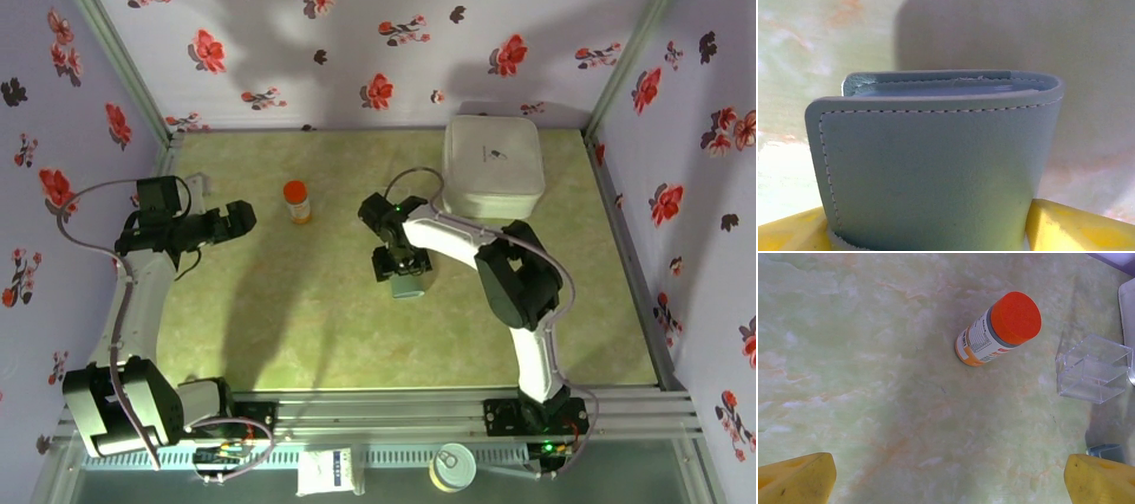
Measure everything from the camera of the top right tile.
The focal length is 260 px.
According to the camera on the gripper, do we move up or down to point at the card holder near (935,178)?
Up
